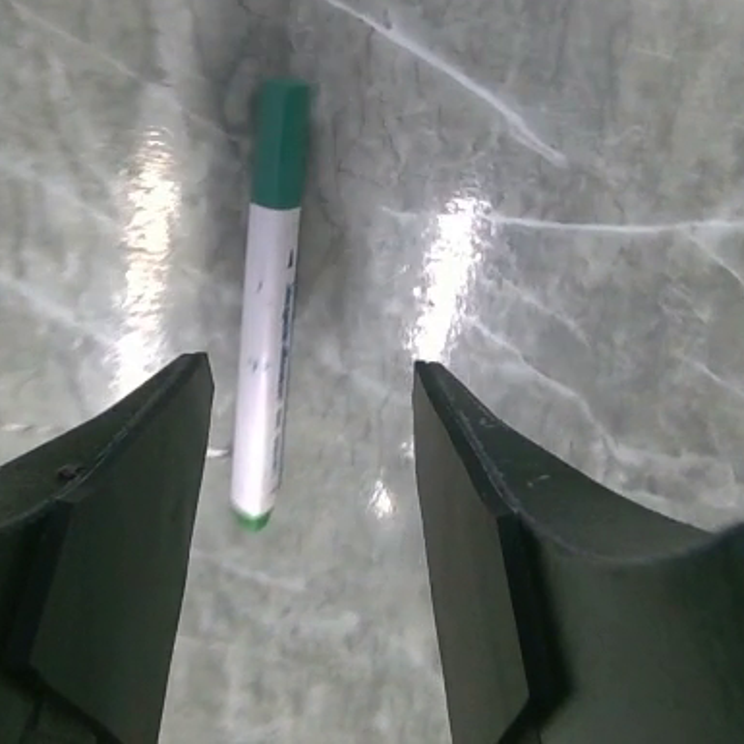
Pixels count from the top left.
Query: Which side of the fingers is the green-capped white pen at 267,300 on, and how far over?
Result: left: 1.4 centimetres
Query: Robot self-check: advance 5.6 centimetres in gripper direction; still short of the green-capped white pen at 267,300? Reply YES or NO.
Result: NO
